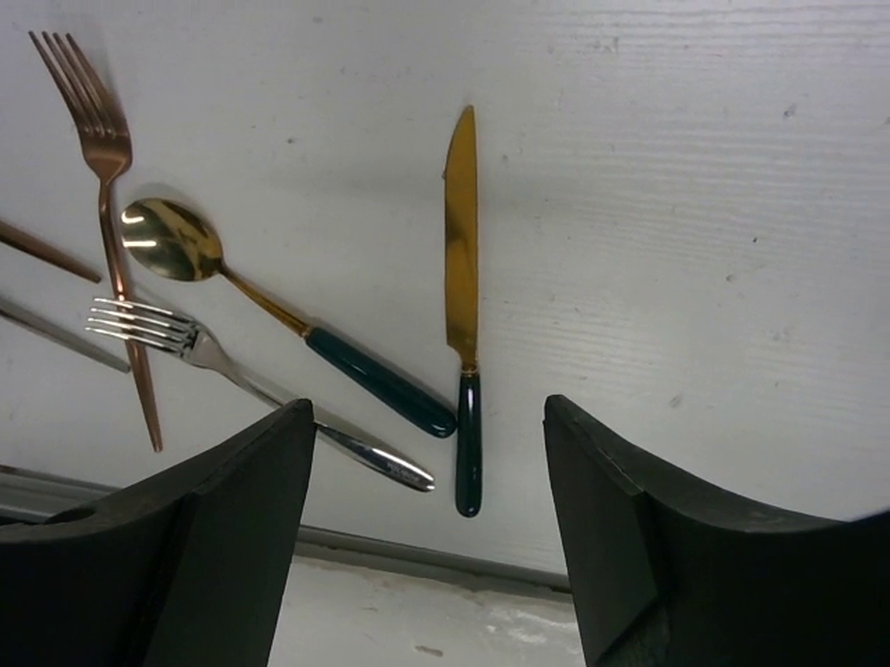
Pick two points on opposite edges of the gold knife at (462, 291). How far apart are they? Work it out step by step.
True size ≈ 19.2 cm
Opposite edges: (459, 118), (466, 516)
Size in the image = √((466 − 459)² + (516 − 118)²) = 398 px
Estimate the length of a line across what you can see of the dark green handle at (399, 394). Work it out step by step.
True size ≈ 8.3 cm
Opposite edges: (309, 334), (453, 430)
Size in the image = √((453 − 309)² + (430 − 334)²) = 173 px
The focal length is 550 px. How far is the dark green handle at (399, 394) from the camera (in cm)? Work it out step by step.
Depth = focal length × true size ÷ size in the image = 550 × 8.3 ÷ 173 = 26.4 cm
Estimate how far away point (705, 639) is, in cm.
6.1
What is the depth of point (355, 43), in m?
0.22
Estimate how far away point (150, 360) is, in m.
0.30
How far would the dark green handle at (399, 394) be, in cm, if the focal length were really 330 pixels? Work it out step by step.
Depth = focal length × true size ÷ size in the image = 330 × 8.3 ÷ 173 = 15.8 cm
